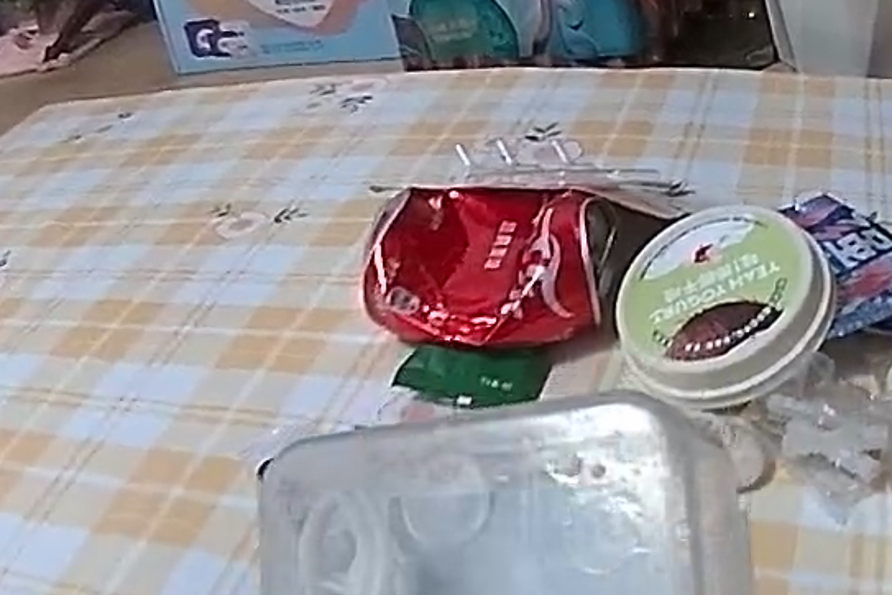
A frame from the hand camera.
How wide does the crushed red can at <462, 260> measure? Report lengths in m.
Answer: 0.105
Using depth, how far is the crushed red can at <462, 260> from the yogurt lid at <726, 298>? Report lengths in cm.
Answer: 11.7
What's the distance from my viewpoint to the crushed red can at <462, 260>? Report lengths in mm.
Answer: 425
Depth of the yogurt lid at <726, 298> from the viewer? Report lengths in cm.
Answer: 37.1
